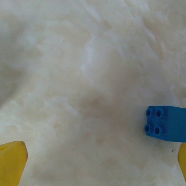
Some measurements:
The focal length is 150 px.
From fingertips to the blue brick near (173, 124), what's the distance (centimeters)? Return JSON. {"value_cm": 7.8}
